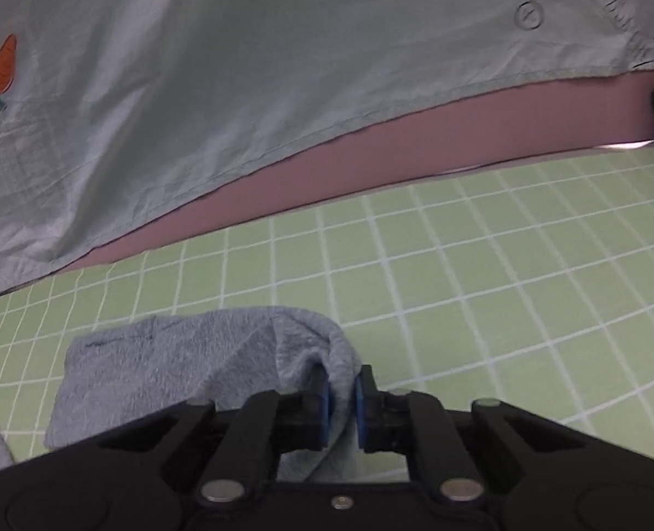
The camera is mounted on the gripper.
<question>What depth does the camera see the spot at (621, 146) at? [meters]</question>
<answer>Roughly 0.311 meters</answer>
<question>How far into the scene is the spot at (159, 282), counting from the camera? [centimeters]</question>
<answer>Roughly 30.1 centimeters</answer>
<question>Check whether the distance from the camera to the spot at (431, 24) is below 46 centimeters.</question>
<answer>Yes</answer>
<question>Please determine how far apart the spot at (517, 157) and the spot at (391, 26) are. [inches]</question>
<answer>Roughly 6.2 inches</answer>
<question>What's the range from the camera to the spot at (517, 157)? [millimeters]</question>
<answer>Roughly 324 millimeters</answer>
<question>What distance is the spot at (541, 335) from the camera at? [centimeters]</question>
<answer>Roughly 20.2 centimeters</answer>
